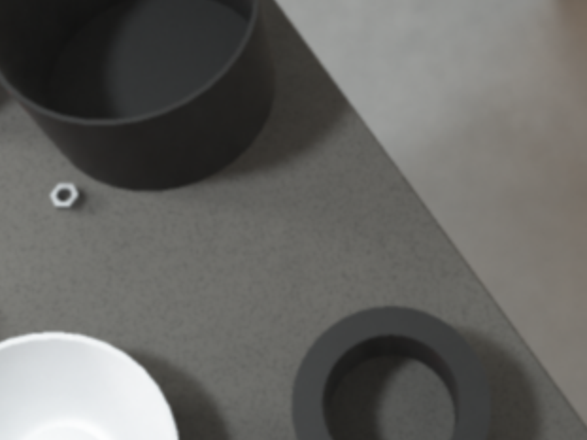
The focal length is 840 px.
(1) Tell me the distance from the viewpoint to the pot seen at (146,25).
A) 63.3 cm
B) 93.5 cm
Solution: A)
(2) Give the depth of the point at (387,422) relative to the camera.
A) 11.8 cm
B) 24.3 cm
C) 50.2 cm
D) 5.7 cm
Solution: C)
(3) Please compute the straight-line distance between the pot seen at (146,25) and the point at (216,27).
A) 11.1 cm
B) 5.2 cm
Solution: B)
